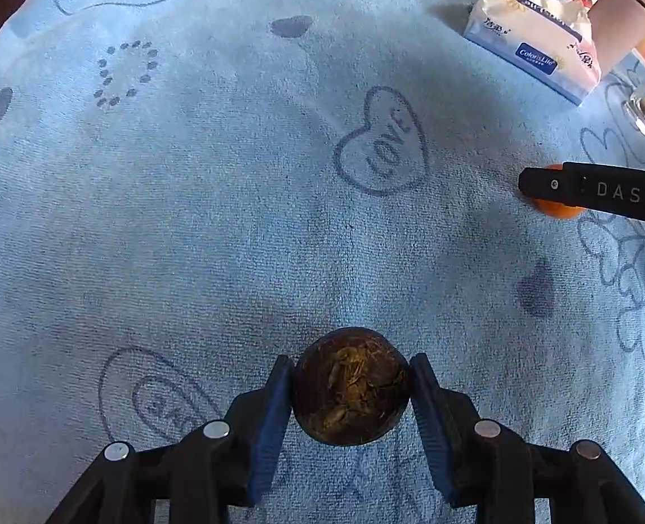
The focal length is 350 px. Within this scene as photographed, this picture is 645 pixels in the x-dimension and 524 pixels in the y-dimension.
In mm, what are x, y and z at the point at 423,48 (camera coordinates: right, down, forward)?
(74, -165, 222)

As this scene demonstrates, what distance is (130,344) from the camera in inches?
5.72

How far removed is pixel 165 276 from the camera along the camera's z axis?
0.514ft

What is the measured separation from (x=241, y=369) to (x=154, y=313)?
0.165ft

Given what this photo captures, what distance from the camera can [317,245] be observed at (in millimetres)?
169

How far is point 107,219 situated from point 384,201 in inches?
5.93

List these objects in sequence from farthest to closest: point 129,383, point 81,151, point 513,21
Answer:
point 513,21 → point 81,151 → point 129,383

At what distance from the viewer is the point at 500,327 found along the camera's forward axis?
166 millimetres

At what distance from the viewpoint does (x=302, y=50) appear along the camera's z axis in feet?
0.678

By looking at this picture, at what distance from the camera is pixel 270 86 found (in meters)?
0.194

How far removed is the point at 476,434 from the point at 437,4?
1.134 ft

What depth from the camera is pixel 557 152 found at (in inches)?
8.25

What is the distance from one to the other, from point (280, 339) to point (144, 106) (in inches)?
6.43

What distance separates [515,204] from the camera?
7.52 inches

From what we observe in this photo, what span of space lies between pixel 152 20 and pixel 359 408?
0.299m

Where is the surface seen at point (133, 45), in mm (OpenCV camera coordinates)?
(-143, -160, 191)

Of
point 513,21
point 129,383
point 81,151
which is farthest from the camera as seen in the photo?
point 513,21

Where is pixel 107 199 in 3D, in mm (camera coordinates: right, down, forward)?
(-119, -35, 163)

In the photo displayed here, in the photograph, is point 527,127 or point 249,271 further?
point 527,127

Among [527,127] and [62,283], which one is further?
[527,127]

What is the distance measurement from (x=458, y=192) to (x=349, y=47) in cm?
13.1

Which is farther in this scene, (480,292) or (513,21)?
(513,21)

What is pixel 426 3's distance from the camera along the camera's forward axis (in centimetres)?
24.8
